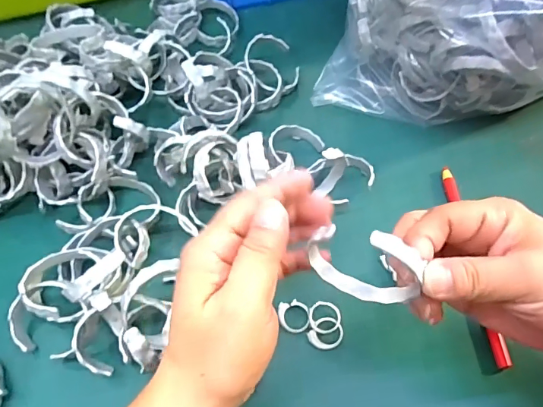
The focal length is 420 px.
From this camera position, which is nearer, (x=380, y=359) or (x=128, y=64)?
(x=380, y=359)

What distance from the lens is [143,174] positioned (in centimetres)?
38.5

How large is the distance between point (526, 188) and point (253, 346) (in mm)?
293

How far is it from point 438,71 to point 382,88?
73 mm

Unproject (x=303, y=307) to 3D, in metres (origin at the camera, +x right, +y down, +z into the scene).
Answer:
(0.023, 0.076, 0.307)

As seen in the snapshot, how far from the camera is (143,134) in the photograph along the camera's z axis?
0.37 metres

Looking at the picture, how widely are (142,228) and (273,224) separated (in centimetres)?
15.6

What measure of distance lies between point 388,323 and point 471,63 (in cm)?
20.5

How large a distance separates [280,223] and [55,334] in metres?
0.21

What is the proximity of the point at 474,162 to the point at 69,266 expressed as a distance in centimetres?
34.5

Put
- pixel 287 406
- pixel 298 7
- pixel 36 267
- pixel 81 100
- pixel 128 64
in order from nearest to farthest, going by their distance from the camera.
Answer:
pixel 287 406 → pixel 36 267 → pixel 81 100 → pixel 128 64 → pixel 298 7

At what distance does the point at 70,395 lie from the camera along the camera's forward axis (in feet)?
0.94

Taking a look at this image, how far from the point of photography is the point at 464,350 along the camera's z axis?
0.944 feet

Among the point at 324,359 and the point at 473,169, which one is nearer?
the point at 324,359

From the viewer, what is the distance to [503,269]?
0.652 feet

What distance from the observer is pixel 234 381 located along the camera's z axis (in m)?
0.19

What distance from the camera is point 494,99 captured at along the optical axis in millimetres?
369

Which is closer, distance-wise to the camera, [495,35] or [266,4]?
[495,35]

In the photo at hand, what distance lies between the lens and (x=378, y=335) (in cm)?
29.9

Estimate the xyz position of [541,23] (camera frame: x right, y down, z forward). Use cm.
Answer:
(19.6, -13.0, 29.8)

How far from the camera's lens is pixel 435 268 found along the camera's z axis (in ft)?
0.67

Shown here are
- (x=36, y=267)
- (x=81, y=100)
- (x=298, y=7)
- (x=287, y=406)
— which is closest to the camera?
(x=287, y=406)

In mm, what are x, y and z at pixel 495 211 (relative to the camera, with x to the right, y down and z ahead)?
(117, 4, 215)
